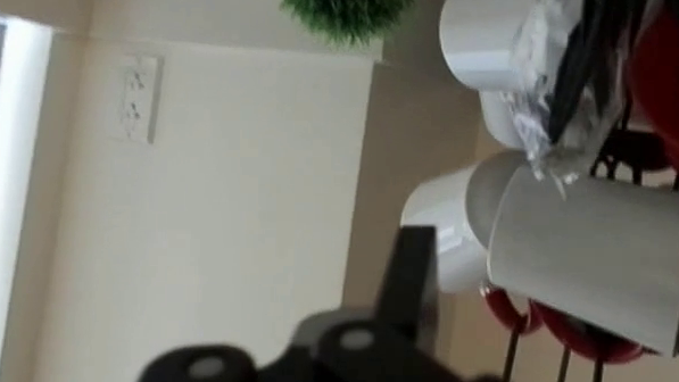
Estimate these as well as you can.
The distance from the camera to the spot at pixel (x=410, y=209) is 24in.
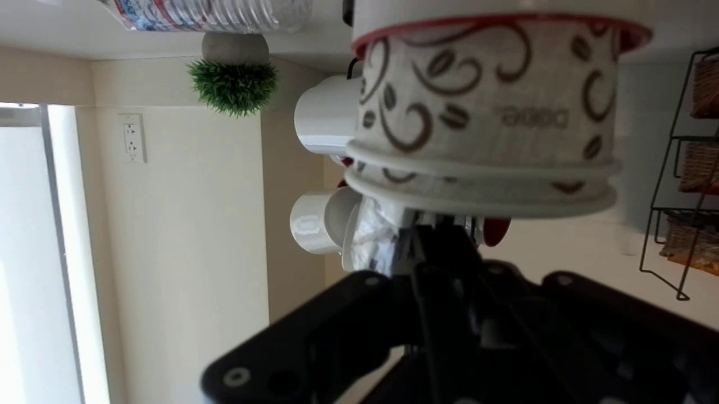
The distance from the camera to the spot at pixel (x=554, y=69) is 4in.
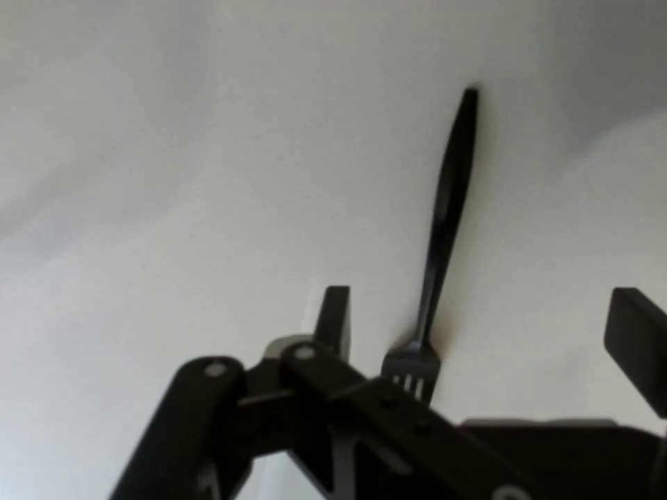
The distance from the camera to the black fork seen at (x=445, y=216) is 7in.
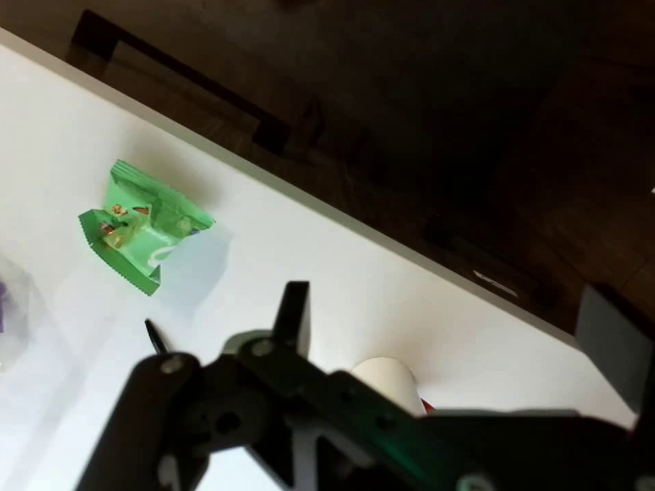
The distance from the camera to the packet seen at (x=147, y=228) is 16in.
